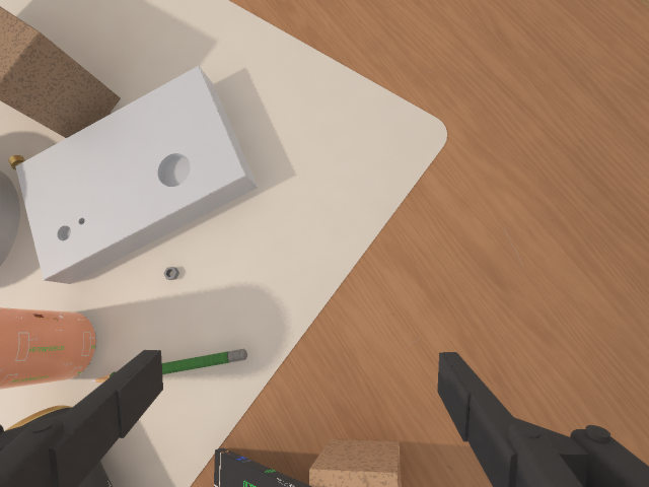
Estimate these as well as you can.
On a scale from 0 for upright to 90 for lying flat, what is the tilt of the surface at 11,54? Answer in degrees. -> Approximately 90°
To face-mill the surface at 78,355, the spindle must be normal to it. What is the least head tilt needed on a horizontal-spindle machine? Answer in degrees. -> Approximately 0°
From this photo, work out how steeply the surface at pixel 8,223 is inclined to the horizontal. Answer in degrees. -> Approximately 83°
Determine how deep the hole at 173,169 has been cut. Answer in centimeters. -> Approximately 0.8 cm
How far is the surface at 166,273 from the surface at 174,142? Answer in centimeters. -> Approximately 10.3 cm
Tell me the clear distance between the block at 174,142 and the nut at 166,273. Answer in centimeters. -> Approximately 2.8 cm
